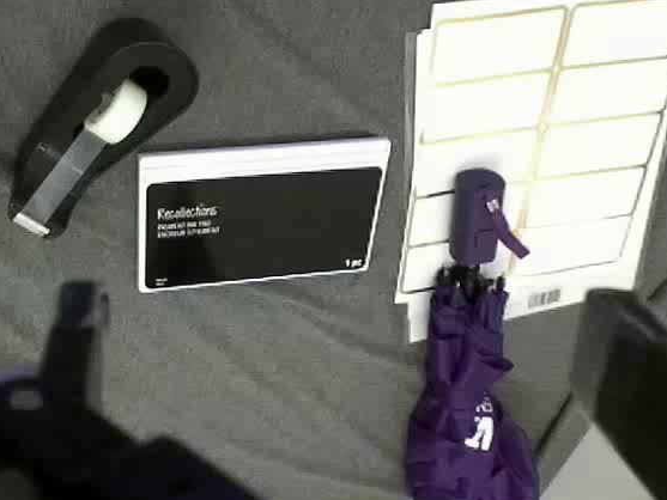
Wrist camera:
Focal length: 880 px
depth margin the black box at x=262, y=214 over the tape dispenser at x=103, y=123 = 13 cm
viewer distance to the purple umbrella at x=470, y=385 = 85 cm
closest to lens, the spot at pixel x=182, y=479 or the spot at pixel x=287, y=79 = The spot at pixel x=182, y=479
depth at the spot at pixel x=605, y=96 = 74 cm
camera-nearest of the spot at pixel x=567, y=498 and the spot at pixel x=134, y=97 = The spot at pixel x=134, y=97
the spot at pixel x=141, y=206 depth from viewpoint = 66 cm
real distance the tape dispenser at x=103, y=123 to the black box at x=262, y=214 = 17 cm
